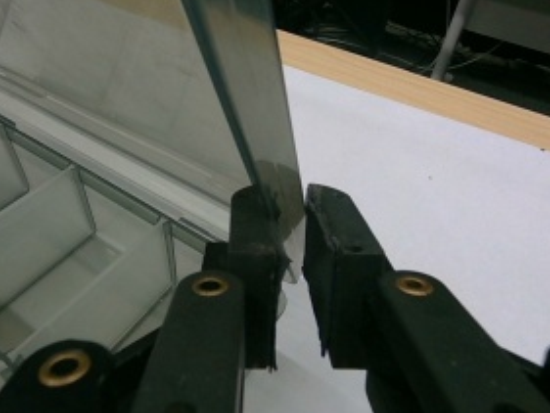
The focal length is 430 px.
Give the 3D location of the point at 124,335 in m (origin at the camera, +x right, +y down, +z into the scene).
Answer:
(-0.056, 0.048, 0.156)

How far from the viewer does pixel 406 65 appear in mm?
1699

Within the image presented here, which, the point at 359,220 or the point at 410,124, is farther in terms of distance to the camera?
the point at 410,124

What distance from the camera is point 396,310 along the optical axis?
65mm

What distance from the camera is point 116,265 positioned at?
0.134 m

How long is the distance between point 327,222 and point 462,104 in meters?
0.305

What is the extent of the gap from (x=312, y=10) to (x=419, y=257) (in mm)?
1865

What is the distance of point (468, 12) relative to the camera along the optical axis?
1367mm

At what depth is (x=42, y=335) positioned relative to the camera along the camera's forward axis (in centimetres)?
11.6

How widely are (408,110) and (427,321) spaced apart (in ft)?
0.815

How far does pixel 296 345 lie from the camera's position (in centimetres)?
16.5

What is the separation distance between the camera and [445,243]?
0.684ft

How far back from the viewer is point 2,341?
0.500 ft

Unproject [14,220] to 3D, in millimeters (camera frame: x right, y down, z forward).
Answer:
(-95, 5, 150)

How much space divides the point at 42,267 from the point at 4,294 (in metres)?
0.017

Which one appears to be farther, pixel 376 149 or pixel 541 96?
pixel 541 96

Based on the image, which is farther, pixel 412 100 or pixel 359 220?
pixel 412 100

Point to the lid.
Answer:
(237, 87)
